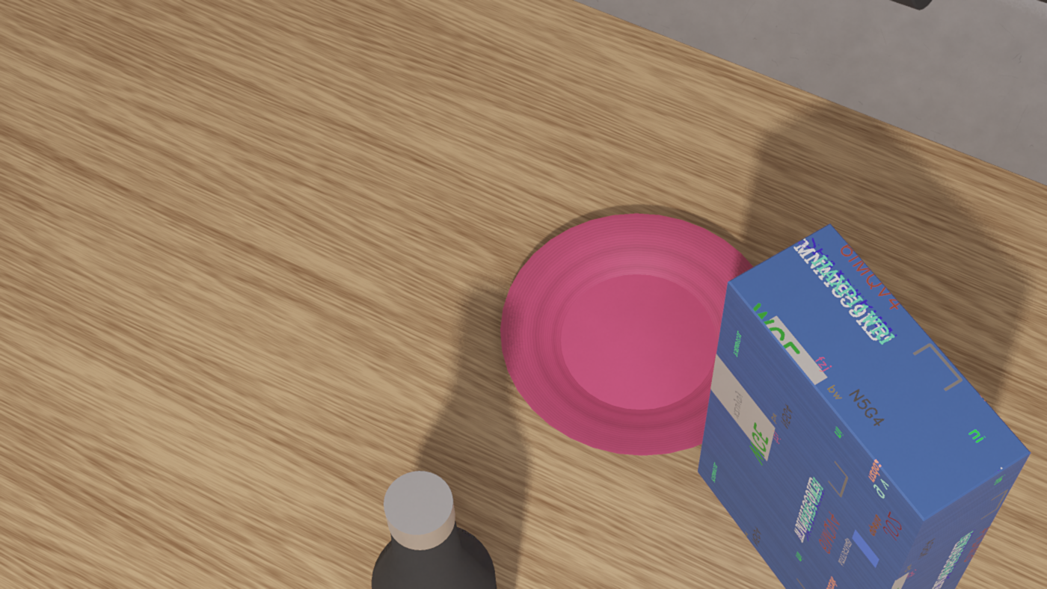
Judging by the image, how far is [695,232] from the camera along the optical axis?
1037 millimetres

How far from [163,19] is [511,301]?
346 mm

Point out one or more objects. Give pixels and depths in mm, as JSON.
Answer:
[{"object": "plate", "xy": [621, 331], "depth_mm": 1017}]

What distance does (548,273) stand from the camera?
102.8 cm

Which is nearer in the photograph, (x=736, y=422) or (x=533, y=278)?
(x=736, y=422)

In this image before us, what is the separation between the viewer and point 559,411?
38.50 inches

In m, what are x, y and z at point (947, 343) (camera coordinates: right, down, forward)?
(0.260, 0.030, 1.012)

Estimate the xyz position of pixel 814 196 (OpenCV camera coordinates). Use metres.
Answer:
(0.189, -0.063, 1.069)

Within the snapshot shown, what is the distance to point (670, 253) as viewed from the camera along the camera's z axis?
103.7 cm

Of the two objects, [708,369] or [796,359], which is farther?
[708,369]

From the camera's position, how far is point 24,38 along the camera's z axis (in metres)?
1.153

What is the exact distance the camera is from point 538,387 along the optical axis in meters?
0.987

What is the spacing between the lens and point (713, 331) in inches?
39.97

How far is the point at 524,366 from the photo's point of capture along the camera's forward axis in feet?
3.260

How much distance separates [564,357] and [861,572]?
10.17 inches

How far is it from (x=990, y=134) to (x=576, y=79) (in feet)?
2.915

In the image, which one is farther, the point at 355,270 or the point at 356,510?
the point at 355,270

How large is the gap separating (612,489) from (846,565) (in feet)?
0.582
